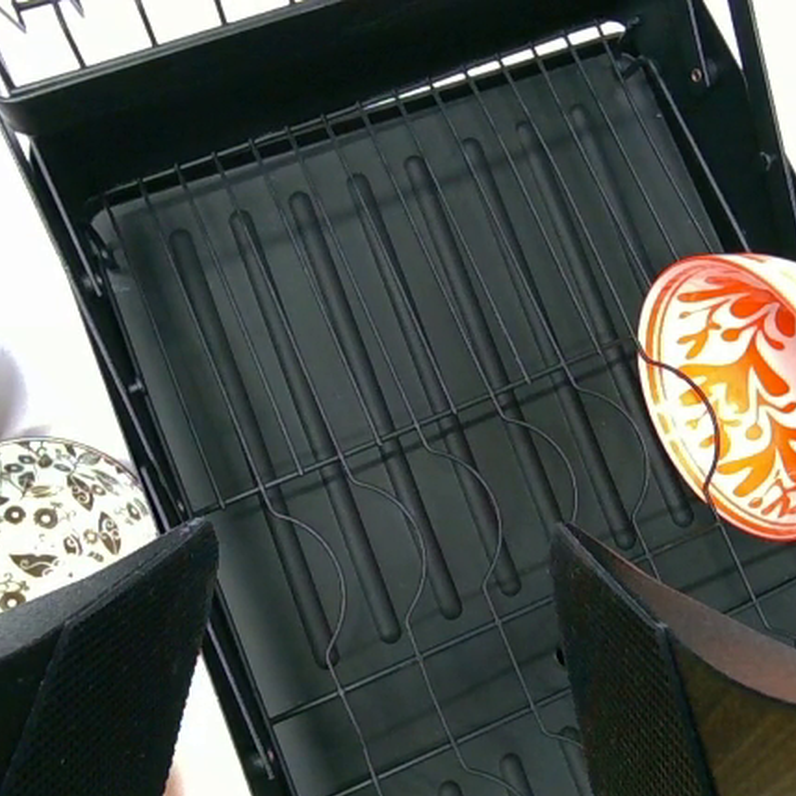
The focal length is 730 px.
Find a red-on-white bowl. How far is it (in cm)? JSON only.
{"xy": [765, 394], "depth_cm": 31.3}
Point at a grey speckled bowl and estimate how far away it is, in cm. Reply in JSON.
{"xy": [13, 529], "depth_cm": 33.6}
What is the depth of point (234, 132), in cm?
31.7
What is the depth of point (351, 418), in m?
0.34
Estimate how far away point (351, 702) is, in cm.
32.1
